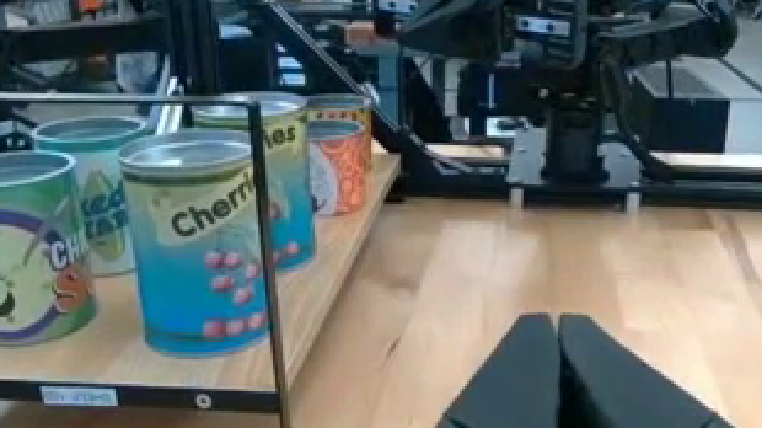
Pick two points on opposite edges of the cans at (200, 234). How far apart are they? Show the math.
Actual span ≈ 5.9 cm
Opposite edges: (133, 244), (259, 226)
Span in the image = √((259 − 133)² + (244 − 226)²) = 127 px
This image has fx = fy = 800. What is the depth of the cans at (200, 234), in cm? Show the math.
Depth = focal length × actual span ÷ span in the image = 800 × 5.9 ÷ 127 = 37.2 cm
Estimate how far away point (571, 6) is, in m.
0.55
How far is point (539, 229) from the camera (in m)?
0.69
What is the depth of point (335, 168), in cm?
57.8
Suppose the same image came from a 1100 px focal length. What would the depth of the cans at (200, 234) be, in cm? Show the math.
Depth = focal length × actual span ÷ span in the image = 1100 × 5.9 ÷ 127 = 51.1 cm
